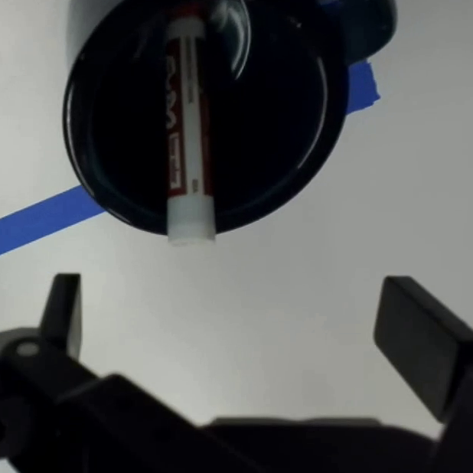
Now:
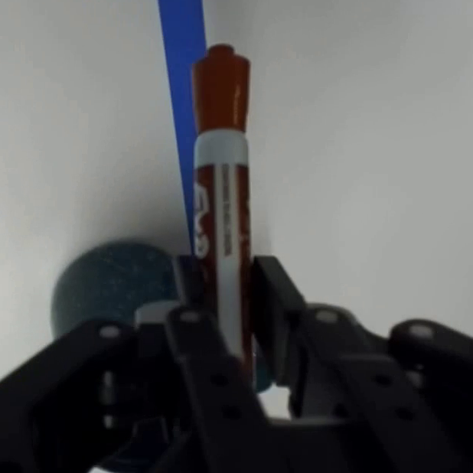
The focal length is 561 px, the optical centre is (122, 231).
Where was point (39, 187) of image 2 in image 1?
out of view
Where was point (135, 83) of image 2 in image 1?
out of view
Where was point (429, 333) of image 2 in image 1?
on the gripper
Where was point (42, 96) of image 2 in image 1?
out of view
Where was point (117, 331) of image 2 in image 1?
on the gripper
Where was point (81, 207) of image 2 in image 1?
out of view
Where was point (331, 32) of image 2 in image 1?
out of view
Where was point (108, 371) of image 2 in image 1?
on the gripper
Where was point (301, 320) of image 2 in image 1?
on the gripper
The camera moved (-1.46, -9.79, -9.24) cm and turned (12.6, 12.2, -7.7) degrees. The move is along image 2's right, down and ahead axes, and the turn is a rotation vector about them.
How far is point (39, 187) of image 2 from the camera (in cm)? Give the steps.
In image 1: out of view, so can't triangulate
Depth ≈ 32.3 cm
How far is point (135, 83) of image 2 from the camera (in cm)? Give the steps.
In image 1: out of view, so can't triangulate
Depth ≈ 30.8 cm
